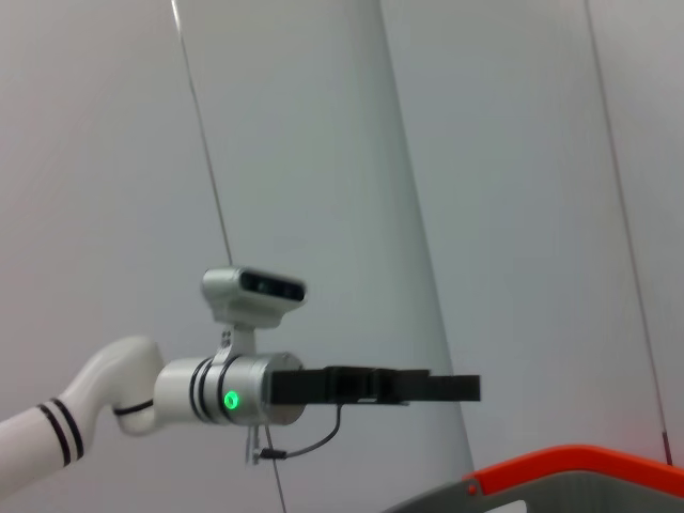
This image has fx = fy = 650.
Find the depth of the point at <337, 100>.
37.2 inches.
So is the point at <142, 463> further from the camera than 20 inches, would you say? Yes or no?
Yes.
Check which of the point at <589, 446> and the point at <202, 228> is farther from the camera.
The point at <202, 228>.
Range to the point at <376, 165>?
37.7 inches.
Measure how far the point at <142, 463> and the point at <399, 126> are from each other.
23.6 inches.
What is the depth value of the point at <122, 485>?
35.1 inches.
